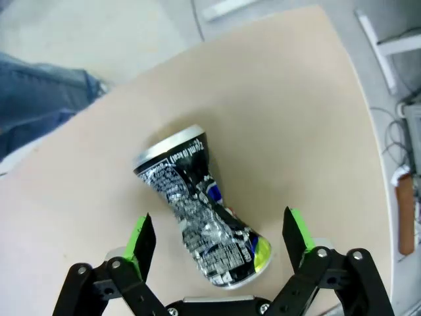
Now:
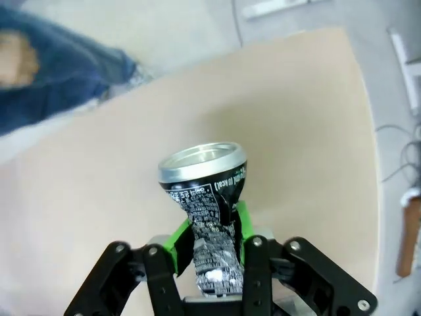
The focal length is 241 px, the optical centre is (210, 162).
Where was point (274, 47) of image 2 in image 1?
[242, 38]
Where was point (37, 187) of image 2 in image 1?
out of view
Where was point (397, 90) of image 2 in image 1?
[372, 71]
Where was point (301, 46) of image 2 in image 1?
[276, 32]
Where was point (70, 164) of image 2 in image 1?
[24, 216]
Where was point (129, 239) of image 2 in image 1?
hidden
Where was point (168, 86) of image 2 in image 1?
[113, 109]
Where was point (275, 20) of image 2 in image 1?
[238, 18]
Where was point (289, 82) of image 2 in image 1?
[267, 80]
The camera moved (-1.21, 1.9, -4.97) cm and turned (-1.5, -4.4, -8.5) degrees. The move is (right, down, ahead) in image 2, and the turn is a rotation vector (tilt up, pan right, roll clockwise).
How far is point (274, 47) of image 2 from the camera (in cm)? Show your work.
Same point in image 1: (242, 38)
Lens distortion: too large to triangulate
Depth ≈ 20.1 cm
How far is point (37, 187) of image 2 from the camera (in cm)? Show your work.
Same point in image 1: out of view, so can't triangulate
Depth ≈ 25.5 cm
